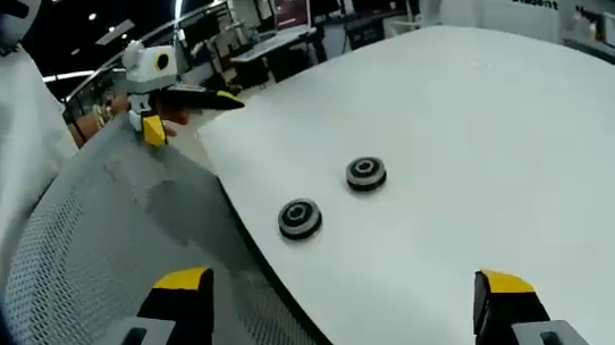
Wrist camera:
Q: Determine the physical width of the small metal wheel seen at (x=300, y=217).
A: Around 4 centimeters.
